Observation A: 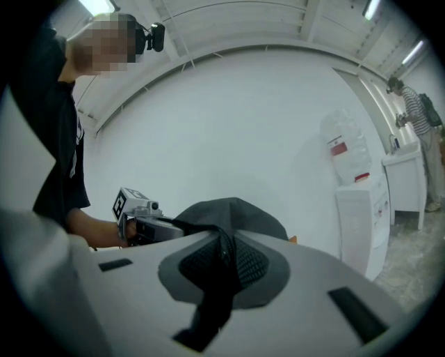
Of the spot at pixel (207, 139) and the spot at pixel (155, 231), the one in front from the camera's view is the spot at pixel (155, 231).
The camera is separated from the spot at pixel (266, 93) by 76 cm.
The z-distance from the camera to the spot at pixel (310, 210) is 60 cm.
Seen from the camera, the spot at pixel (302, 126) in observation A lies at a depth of 67 cm.
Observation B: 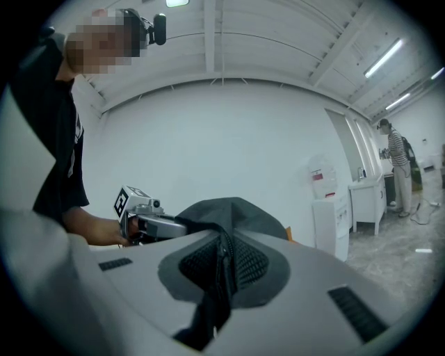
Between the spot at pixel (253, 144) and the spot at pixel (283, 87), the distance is 146 cm.
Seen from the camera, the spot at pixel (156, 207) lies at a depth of 22 cm.
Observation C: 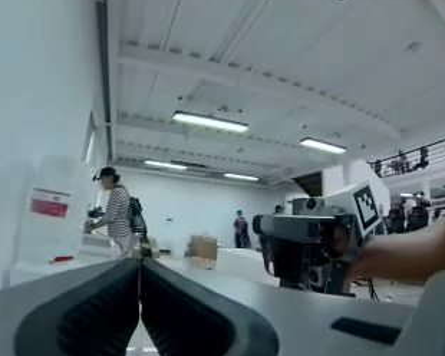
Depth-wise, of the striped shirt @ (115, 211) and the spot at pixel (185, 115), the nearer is the striped shirt @ (115, 211).
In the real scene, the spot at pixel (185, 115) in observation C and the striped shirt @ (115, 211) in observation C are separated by 165 cm, point to point.
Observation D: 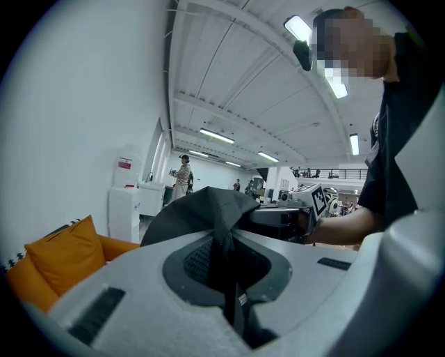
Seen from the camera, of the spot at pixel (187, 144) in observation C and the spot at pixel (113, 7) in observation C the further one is the spot at pixel (187, 144) in observation C.
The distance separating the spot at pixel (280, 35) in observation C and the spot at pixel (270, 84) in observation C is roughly 70 cm.
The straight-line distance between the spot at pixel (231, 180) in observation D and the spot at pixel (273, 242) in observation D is 513 cm.
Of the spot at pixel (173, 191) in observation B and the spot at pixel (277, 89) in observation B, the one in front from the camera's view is the spot at pixel (173, 191) in observation B.
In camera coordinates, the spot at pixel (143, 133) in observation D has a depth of 145 cm.
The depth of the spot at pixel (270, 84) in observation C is 265 cm.
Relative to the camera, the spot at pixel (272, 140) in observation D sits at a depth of 300 cm.
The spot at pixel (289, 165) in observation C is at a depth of 586 cm.
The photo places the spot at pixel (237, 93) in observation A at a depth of 80 cm.
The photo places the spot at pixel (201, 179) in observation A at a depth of 75 cm.
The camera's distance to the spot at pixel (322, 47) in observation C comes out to 218 cm.
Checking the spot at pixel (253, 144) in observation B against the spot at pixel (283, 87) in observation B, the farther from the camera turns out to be the spot at pixel (283, 87) in observation B.
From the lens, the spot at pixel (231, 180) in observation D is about 518 cm away.
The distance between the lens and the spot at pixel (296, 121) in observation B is 122 cm.
